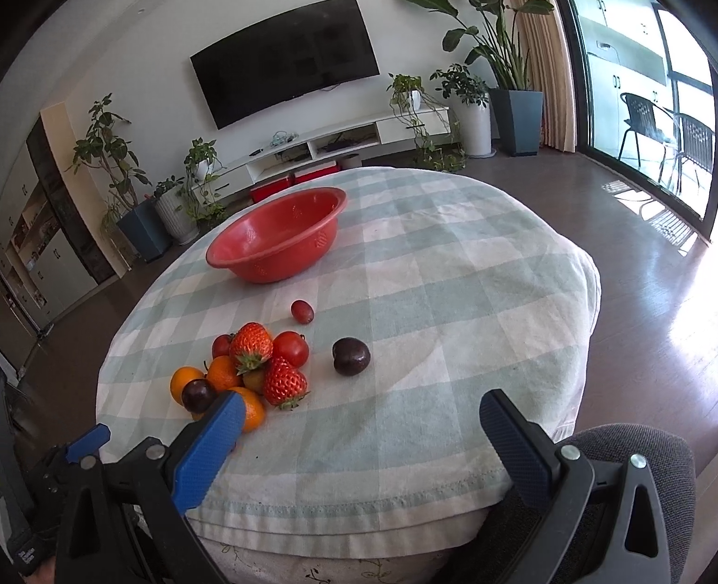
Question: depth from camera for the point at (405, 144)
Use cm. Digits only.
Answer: 216.0

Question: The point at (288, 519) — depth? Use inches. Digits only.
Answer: 5.1

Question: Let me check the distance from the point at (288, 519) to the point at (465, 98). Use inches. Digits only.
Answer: 87.5

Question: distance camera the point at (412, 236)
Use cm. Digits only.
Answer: 33.8

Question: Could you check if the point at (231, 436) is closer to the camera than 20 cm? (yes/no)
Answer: yes

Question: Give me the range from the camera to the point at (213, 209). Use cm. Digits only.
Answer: 199.6

